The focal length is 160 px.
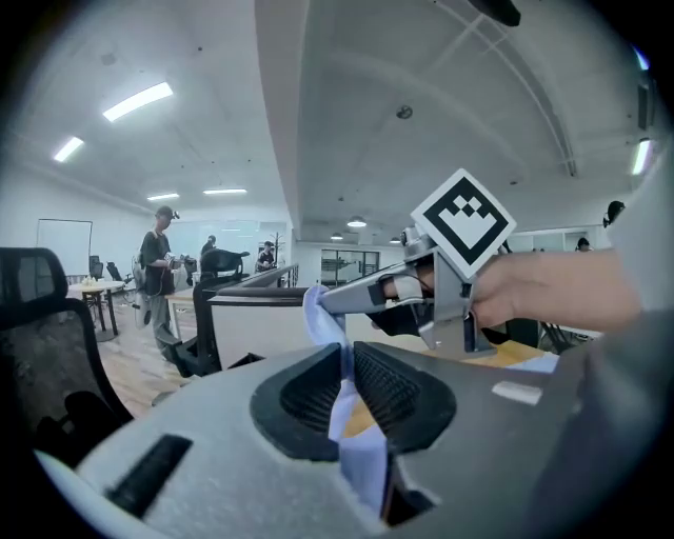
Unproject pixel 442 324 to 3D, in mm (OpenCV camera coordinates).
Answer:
(87, 51, 121)

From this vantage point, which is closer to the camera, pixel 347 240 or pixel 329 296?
pixel 329 296

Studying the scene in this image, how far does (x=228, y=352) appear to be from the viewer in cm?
39.6

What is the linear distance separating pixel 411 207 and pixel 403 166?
270.5 centimetres

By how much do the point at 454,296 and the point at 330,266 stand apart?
666.4 centimetres

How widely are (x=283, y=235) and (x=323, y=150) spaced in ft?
8.971

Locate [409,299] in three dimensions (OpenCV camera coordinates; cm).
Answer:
(5.5, 2.8, 12.4)

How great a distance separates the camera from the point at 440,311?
107 mm

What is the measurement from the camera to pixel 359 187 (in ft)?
15.138

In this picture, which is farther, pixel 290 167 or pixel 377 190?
pixel 377 190

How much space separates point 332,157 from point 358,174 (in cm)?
94.4

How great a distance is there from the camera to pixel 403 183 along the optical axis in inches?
166.42

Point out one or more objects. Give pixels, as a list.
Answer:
- blue cloth (343, 390)

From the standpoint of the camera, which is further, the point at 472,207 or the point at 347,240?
the point at 347,240

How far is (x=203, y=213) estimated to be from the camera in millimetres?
3889

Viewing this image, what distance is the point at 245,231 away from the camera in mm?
4339

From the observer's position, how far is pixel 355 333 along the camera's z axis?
50.4 cm

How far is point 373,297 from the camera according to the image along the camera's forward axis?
128 mm
